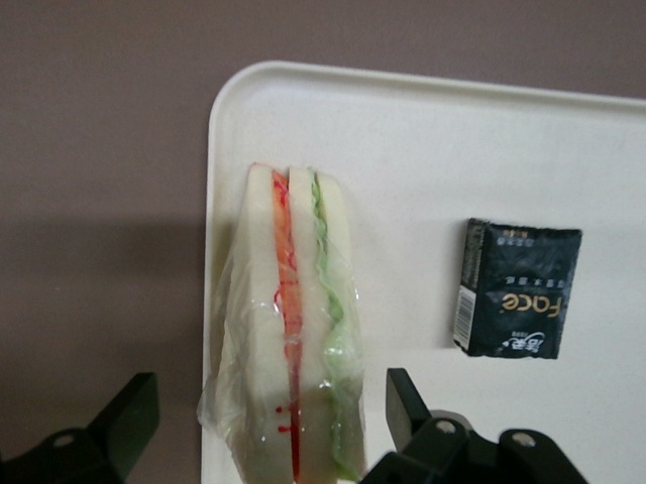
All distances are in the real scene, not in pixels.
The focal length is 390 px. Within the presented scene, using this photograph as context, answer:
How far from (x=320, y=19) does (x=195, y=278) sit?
157 millimetres

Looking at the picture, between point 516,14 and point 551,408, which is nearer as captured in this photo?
point 516,14

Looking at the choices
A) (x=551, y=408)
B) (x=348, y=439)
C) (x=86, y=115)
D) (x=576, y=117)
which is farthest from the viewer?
(x=551, y=408)

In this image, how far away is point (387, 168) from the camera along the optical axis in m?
0.219

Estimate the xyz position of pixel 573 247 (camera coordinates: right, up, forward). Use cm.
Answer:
(13.1, 0.0, 20.6)

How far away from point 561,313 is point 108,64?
0.898 feet

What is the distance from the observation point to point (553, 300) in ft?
0.686

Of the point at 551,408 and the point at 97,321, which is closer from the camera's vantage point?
the point at 97,321

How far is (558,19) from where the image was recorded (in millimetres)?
216

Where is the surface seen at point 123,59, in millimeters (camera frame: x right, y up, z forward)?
(-105, 97, 202)

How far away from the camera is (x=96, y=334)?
0.221 metres

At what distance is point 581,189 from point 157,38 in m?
0.252

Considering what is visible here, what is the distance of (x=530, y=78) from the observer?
0.720 ft

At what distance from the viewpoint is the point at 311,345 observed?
154 millimetres

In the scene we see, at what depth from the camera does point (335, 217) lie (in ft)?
0.665

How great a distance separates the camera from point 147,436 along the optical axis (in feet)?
0.442

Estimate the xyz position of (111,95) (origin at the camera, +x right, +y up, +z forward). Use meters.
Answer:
(-0.112, 0.080, 0.204)

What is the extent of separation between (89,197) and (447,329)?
21.8 cm

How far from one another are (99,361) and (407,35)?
25.2cm

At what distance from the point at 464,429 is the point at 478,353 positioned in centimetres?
11.7

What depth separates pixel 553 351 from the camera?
0.706 ft

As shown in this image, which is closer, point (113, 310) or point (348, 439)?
point (348, 439)

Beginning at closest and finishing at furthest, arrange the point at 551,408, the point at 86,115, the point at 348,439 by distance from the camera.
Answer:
the point at 348,439 < the point at 86,115 < the point at 551,408
